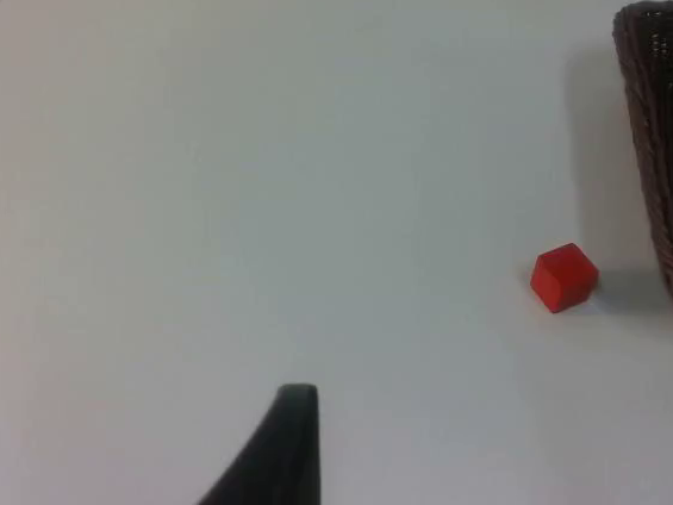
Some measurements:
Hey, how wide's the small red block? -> approx. 3.9 cm
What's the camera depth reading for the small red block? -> approx. 46.1 cm
